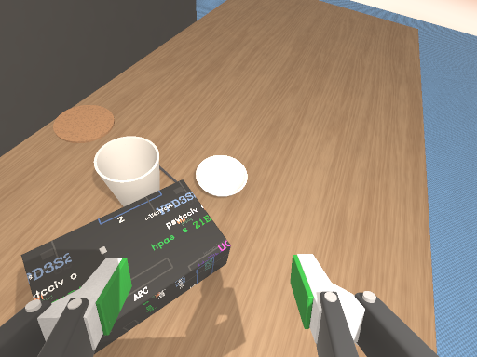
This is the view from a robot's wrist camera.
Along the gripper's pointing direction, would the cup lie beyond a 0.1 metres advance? yes
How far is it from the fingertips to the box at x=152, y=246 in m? Distance is 0.172 metres.
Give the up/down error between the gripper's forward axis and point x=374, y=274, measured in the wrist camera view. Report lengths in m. Around 0.164 metres down, I think.
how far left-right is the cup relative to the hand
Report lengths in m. Close to 0.131 metres left.
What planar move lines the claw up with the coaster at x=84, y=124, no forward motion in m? 0.250 metres left and 0.019 metres up, then it's aligned.
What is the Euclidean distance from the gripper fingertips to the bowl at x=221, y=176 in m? roughly 0.300 metres
